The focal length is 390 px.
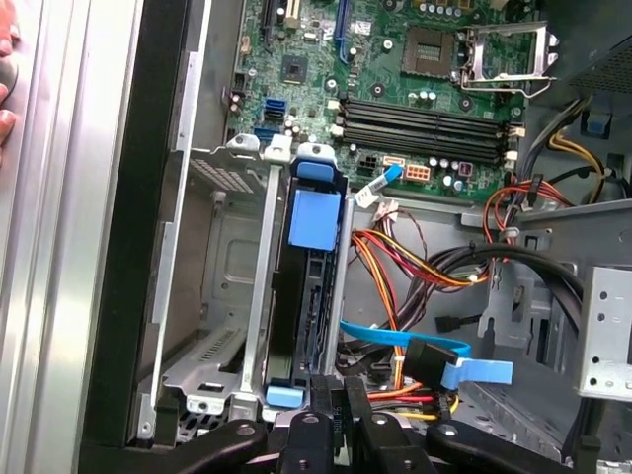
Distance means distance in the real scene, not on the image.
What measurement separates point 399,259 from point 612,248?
0.120 m

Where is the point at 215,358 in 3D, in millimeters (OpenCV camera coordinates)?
(-59, 69, 230)

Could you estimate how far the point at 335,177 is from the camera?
0.600 ft

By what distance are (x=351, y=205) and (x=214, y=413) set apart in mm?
117

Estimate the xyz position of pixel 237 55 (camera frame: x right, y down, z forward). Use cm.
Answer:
(-6.6, -15.6, 32.4)

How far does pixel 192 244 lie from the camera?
0.282 metres

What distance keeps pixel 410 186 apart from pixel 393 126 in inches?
2.00

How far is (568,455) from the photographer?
18.8 centimetres

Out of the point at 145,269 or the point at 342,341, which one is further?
the point at 342,341

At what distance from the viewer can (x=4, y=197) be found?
1.103ft

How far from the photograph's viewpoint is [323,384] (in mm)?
144

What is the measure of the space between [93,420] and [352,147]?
247 mm

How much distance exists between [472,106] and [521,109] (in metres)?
0.042

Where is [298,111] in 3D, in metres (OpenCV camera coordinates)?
(-0.014, -0.109, 0.324)

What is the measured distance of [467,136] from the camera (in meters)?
0.323

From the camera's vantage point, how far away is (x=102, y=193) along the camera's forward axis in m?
0.339

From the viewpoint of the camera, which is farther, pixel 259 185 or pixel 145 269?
pixel 259 185

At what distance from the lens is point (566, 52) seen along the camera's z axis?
294 mm

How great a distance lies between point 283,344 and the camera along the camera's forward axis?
0.185 m

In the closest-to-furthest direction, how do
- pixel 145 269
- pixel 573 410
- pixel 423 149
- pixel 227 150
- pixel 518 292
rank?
pixel 145 269, pixel 227 150, pixel 573 410, pixel 518 292, pixel 423 149

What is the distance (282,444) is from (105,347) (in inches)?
3.91

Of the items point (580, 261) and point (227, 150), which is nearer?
point (227, 150)

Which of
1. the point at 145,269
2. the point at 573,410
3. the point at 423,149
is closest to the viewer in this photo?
the point at 145,269
